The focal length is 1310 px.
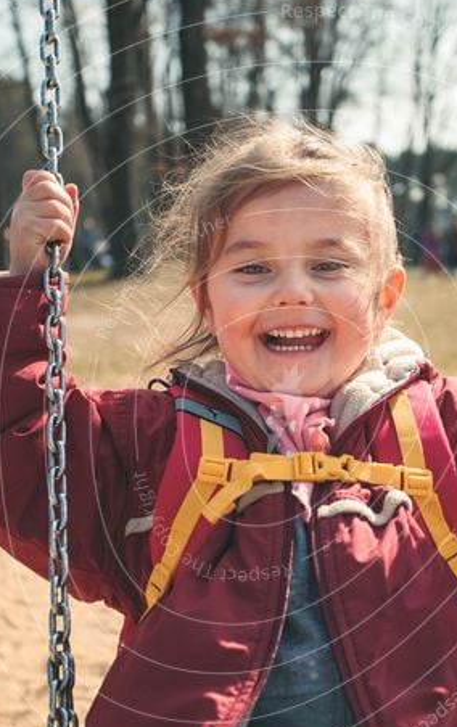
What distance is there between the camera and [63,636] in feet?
7.53

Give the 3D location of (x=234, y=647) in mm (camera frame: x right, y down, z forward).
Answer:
(9, 475, 2171)

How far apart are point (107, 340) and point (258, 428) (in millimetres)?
9816

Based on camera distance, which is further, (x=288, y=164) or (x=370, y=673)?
(x=288, y=164)

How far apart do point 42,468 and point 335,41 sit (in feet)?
33.0

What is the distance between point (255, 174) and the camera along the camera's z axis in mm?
2580

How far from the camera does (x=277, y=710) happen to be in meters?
2.19

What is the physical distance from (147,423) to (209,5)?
713 inches

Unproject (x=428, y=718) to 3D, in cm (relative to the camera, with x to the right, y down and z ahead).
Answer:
(33, 59, 213)

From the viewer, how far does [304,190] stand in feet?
8.35

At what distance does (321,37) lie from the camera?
15477 millimetres

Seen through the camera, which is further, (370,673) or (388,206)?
(388,206)

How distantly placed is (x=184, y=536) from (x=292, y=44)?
1244cm

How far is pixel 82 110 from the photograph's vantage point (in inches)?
1056

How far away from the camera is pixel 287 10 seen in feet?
13.1

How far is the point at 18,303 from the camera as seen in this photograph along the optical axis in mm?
2501

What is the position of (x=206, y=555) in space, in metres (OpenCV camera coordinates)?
(-0.04, 0.34, 2.30)

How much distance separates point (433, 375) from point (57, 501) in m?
0.78

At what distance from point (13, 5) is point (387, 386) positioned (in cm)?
1200

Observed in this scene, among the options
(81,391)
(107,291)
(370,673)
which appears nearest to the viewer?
(370,673)

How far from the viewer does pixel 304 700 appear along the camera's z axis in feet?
7.14

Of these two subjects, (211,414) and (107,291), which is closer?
(211,414)

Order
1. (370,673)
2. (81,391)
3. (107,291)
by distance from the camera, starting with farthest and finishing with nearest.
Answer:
(107,291) > (81,391) > (370,673)
